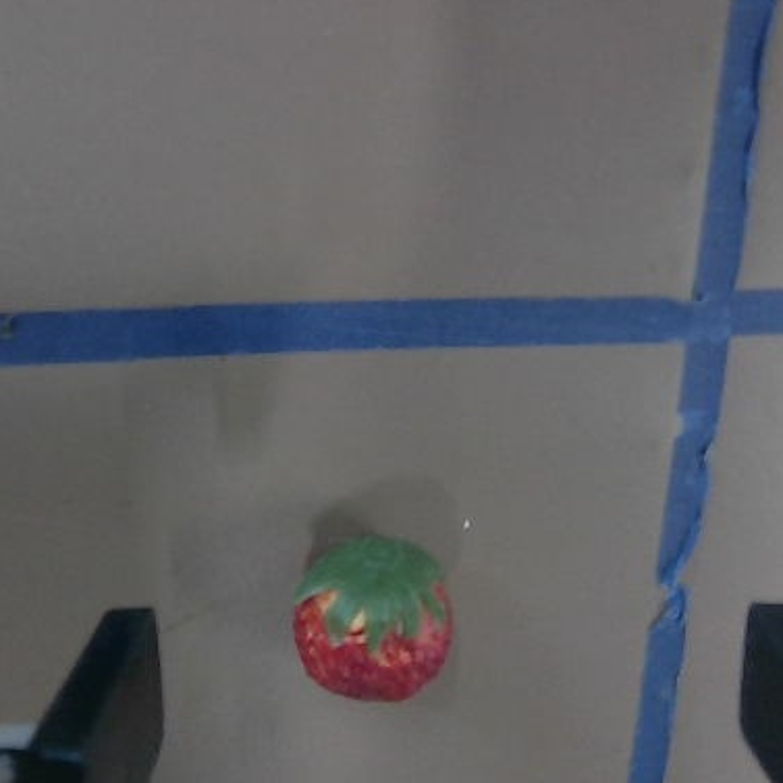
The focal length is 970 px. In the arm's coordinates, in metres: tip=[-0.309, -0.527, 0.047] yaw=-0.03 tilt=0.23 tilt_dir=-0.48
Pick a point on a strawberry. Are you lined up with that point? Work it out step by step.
Strawberry: at (372, 619)
Where the gripper would land: (401, 539)
Error right in the image ≈ -0.008 m
Error up in the image ≈ -0.009 m
Image right, in the arm's axes = (cos(yaw), sin(yaw)) = (cos(-0.03), sin(-0.03)) = (1.000, -0.030)
Image up, in the arm's axes = (-sin(yaw), cos(yaw)) = (0.030, 1.000)
Move = error right × image right + error up × image up = -0.008 × (1.000, -0.030) + (-0.009) × (0.030, 1.000) = (-0.008, -0.009) m
New position = tip + move = (-0.309, -0.527) + (-0.008, -0.009) = (-0.317, -0.536) m
Distance to move = √((-0.008)² + (-0.009)²) = 0.012 m
Lined up (within 0.02 m)? 0.012 < 0.02, so yes
